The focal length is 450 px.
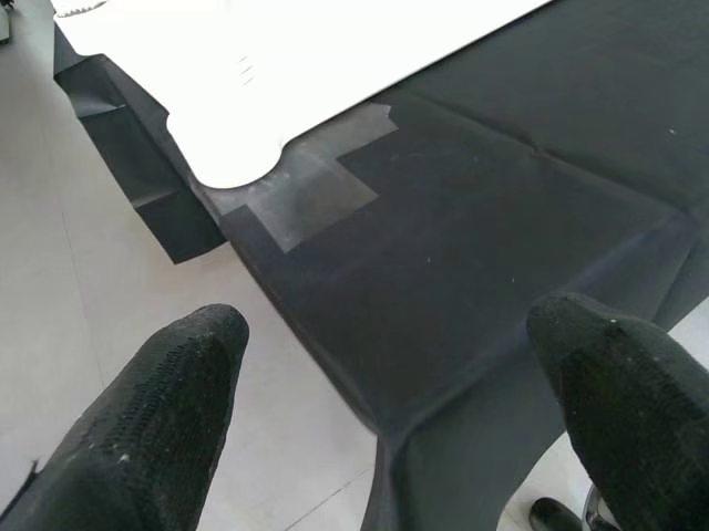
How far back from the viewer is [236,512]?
2.673 feet

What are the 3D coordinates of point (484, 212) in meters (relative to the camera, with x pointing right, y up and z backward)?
(0.067, 0.029, -0.243)

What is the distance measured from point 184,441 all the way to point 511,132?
0.908 feet

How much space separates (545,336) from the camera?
0.310 ft

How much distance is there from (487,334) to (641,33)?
0.299 meters

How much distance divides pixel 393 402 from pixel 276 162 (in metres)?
0.176

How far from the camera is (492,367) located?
0.186m

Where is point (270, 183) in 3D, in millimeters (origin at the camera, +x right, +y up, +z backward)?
(-56, 53, -286)

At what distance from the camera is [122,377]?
0.070 meters

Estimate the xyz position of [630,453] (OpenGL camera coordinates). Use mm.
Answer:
(41, -28, -69)

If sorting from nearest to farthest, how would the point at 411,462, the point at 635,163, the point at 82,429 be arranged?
1. the point at 82,429
2. the point at 411,462
3. the point at 635,163

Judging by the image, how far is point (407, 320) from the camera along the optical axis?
0.672 ft

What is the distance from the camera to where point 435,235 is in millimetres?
237

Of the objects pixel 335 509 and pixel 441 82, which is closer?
pixel 441 82

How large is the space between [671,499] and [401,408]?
12.1 cm

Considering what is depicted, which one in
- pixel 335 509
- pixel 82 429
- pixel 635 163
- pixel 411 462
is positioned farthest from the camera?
pixel 335 509

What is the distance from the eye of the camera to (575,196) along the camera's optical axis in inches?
9.55

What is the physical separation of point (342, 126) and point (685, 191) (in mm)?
208

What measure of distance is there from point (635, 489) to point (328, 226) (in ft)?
0.661

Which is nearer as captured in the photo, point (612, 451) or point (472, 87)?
point (612, 451)

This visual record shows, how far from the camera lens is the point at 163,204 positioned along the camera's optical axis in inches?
38.07

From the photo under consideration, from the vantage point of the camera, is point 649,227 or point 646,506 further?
point 649,227

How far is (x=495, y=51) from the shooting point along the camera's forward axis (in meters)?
0.356
